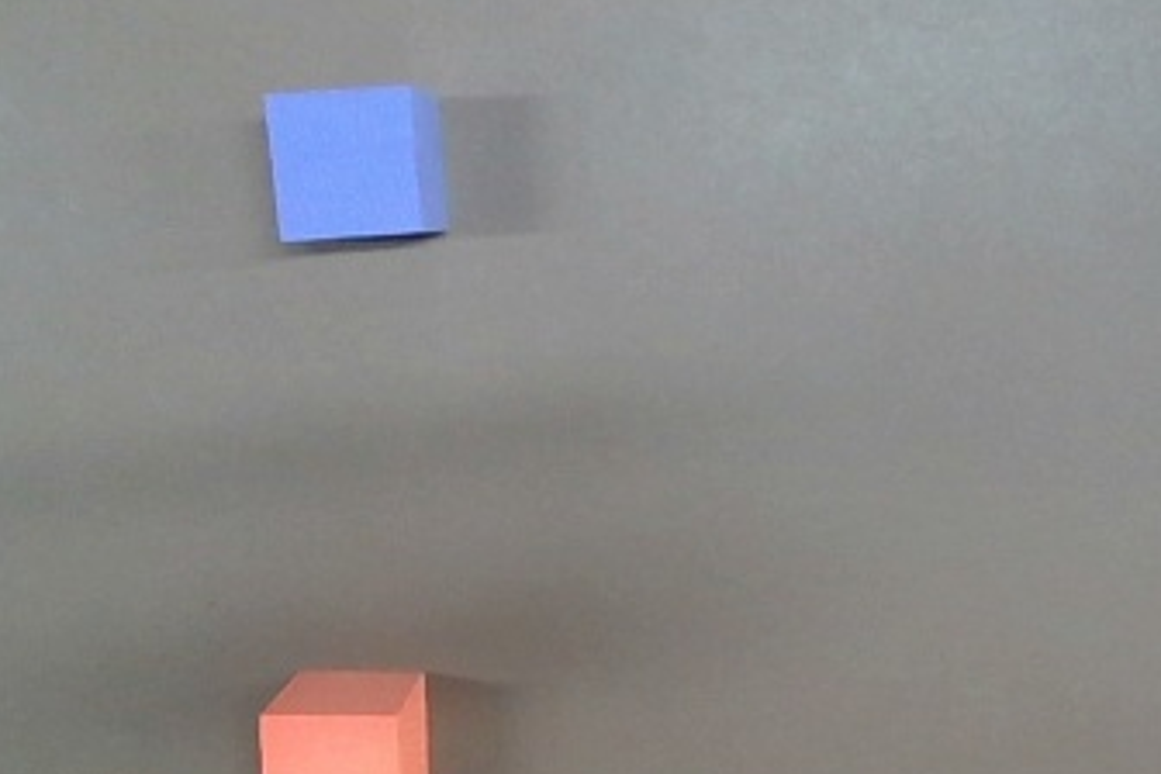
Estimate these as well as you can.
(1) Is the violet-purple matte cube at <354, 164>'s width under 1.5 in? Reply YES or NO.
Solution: NO
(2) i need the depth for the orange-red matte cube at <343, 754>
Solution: 23.1 in
